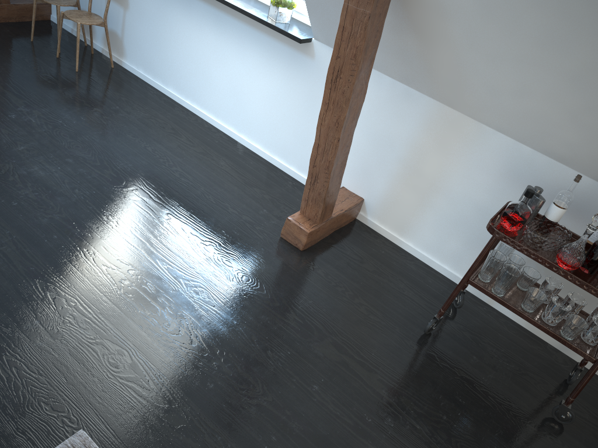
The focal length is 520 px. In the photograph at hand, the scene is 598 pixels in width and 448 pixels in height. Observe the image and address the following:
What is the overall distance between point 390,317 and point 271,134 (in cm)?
162

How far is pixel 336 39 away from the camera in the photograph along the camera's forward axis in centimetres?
237

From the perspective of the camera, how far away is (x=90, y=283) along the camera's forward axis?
2.45m

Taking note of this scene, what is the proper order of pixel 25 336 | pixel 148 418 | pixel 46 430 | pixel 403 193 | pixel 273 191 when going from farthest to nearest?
pixel 273 191, pixel 403 193, pixel 25 336, pixel 148 418, pixel 46 430

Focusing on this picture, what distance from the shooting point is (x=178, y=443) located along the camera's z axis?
194 centimetres

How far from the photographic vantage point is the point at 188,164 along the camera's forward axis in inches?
138

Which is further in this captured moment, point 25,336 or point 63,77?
point 63,77

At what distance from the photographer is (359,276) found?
301cm

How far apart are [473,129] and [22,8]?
161 inches

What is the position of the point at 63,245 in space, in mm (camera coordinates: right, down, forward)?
(-1183, 107, 2600)

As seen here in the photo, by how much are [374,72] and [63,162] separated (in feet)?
6.41

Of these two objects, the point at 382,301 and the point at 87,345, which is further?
the point at 382,301

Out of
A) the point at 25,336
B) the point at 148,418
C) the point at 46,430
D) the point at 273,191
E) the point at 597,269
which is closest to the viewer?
the point at 46,430

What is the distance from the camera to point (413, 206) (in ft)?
10.5

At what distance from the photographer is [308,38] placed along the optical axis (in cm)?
320

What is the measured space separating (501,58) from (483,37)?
0.42ft

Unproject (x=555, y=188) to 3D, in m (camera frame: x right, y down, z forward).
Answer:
(1.32, -0.18, 2.67)

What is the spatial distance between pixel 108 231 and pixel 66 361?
853 mm

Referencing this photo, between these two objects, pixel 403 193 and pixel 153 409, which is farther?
pixel 403 193

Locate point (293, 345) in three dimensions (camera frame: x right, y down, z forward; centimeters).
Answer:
(-3, 58, 247)

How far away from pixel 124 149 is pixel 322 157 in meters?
1.45

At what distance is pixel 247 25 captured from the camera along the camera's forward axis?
3.51 metres

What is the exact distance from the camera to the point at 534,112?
2.44 meters
